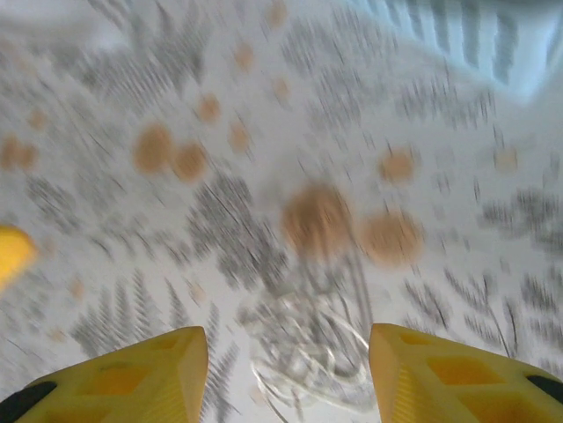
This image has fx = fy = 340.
**Question:** How much further along its pointing direction must the tool tip go to reach the level of the white basket near [505, 41]?
**Answer:** About 111 mm, forward only.

**Question:** If I want the fingers aimed exactly at the white basket near [505, 41], how do I shift them without going forward?
**Answer:** Correction is 106 mm right and 76 mm up.

